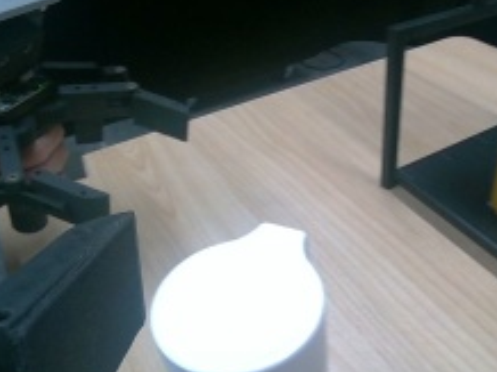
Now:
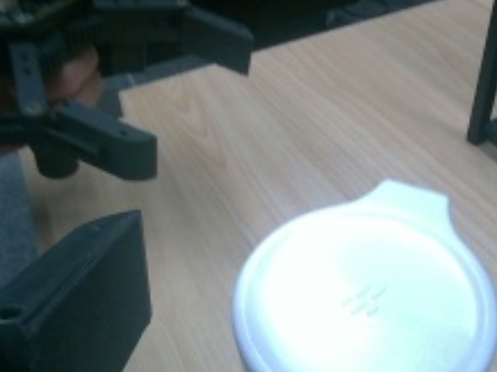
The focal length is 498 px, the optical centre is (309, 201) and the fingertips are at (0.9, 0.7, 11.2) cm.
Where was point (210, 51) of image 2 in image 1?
[155, 123]
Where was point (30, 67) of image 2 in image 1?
[9, 144]
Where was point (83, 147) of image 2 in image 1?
[52, 204]
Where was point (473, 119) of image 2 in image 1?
[383, 168]
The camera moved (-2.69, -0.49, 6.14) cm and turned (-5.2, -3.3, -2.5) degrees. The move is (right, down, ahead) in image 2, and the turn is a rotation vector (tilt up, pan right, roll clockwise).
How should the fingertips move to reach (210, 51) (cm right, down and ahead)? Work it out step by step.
Match in image 1: (155, 123)
Lens distortion: small
Corrected for the turn = (155, 123) rotated by (5.2, 3.3, 2.5) degrees = (188, 71)
Parallax in x = 188 − 210 = -22 px
Pixels from centre = 188 − 309 = -121 px
Depth = (focal length × move right − pixels from centre × move ahead) ÷ parallax = (498 × (-2.69) − (-121) × 6.14) ÷ (-22) = (-1339.62 − (-742.94)) ÷ (-22) = -596.68 ÷ (-22) = 27.1 cm
Right of the camera = (x − centre x) × depth ÷ focal length = (210 − 309) × 27.1 ÷ 498 = -5.4 cm
Down from the camera = (y − centre y) × depth ÷ focal length = (51 − 201) × 27.1 ÷ 498 = -8.2 cm
From the fingertips = (right, down, depth) − fingertips = (-5.4, -8.2, 27.1) − (0.9, 0.7, 11.2) = (-6.3, -8.9, 15.9) cm
Between the fingers? no
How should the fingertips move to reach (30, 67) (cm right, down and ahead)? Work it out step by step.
Match in image 1: (9, 144)
Lens distortion: small
Corrected for the turn = (9, 144) rotated by (5.2, 3.3, 2.5) degrees = (46, 88)
Parallax in y = 88 − 67 = 21 px
Pixels from centre = 88 − 201 = -113 px
Depth = (focal length × move down − pixels from centre × move ahead) ÷ parallax = (498 × (-0.49) − (-113) × 6.14) ÷ 21 = (-244.02 − (-693.82)) ÷ 21 = 449.8 ÷ 21 = 21.4 cm
Right of the camera = (x − centre x) × depth ÷ focal length = (30 − 309) × 21.4 ÷ 498 = -12.0 cm
Down from the camera = (y − centre y) × depth ÷ focal length = (67 − 201) × 21.4 ÷ 498 = -5.8 cm
From the fingertips = (right, down, depth) − fingertips = (-12.0, -5.8, 21.4) − (0.9, 0.7, 11.2) = (-12.9, -6.5, 10.2) cm
Between the fingers? no
